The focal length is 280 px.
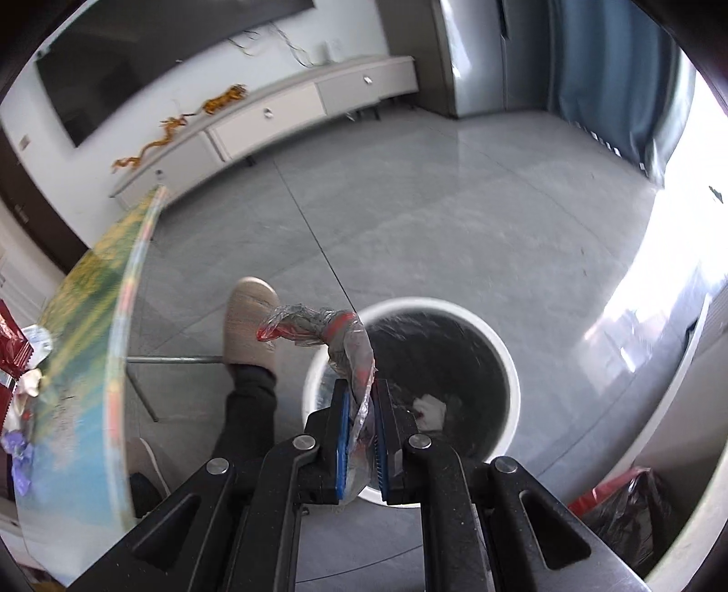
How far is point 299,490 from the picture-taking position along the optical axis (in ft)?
0.211

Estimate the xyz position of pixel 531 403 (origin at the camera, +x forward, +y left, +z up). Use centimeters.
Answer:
(49.7, -37.0, -18.5)

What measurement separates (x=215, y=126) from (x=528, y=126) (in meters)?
1.715

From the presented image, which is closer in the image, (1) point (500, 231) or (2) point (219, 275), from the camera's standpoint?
(1) point (500, 231)

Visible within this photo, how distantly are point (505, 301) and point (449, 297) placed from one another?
147mm

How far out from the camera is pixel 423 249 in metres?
0.780

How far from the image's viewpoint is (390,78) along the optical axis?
44.96 inches

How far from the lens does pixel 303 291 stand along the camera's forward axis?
2.599 feet

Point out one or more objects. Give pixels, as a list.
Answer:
- white bin (509, 364)

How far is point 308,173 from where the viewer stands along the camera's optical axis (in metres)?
1.183

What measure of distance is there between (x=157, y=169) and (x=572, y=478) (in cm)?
193.0

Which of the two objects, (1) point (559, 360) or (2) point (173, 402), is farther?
(2) point (173, 402)

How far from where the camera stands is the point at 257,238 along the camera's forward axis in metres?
0.985

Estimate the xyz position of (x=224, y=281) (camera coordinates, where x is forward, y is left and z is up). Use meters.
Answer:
(0.906, 0.473, 0.125)

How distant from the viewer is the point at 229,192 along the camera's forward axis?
1298mm

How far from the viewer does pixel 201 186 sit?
1.478m

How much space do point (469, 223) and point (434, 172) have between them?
1.111ft

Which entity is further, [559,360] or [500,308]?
[500,308]
